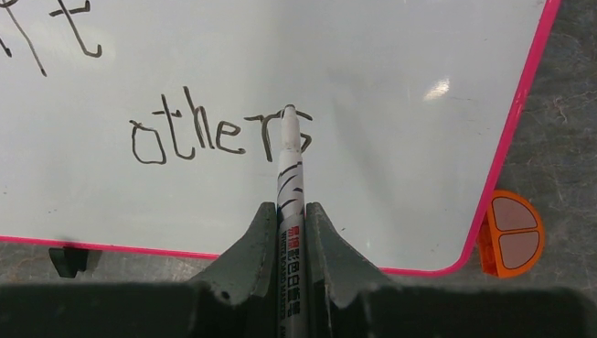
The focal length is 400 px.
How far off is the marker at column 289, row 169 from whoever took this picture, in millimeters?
The camera is 146 mm from the marker at column 289, row 169.
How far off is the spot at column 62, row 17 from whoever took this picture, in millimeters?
The camera is 202 mm from the spot at column 62, row 17.
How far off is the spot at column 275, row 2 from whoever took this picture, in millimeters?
The camera is 184 mm from the spot at column 275, row 2.
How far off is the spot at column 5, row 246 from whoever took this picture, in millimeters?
The camera is 351 mm from the spot at column 5, row 246.
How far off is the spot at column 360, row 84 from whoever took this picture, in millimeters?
The camera is 205 mm from the spot at column 360, row 84.
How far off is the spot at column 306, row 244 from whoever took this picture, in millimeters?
The camera is 100 mm from the spot at column 306, row 244.
